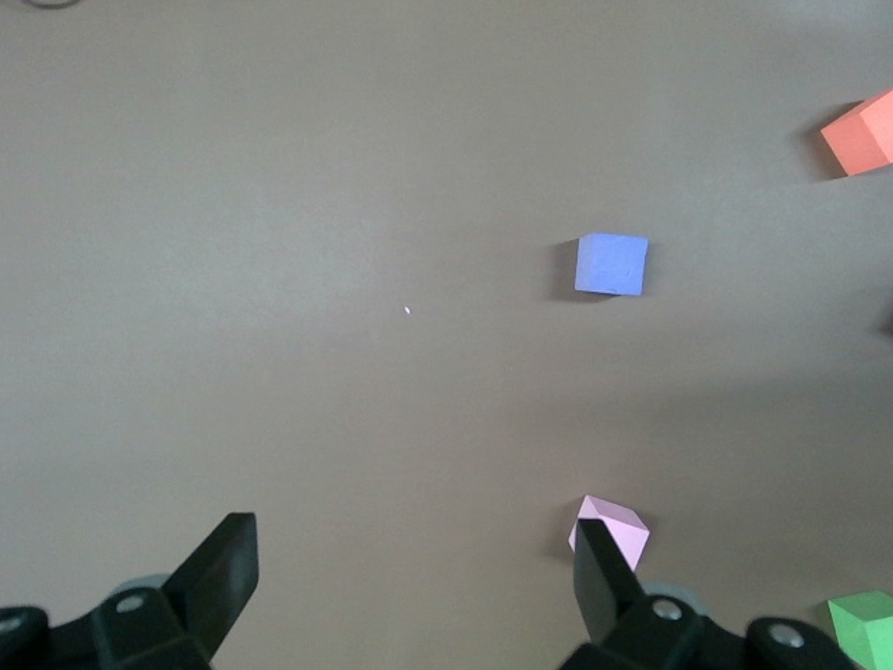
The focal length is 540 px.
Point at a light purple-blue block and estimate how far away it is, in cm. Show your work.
Position in the image: (609, 258)
Endpoints: (578, 260), (643, 267)
Size in the image = √((643 - 578)² + (267 - 260)²) = 65 px
Physical size ≈ 6.7 cm
Distance from the camera = focal length × physical size / size in the image = 540 × 6.7 / 65 = 55.7 cm
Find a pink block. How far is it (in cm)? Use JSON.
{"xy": [631, 533], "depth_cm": 59.0}
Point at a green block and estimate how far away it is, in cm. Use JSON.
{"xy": [863, 614], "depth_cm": 61.3}
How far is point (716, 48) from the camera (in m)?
0.592
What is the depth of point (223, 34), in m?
0.600
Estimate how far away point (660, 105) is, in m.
0.600
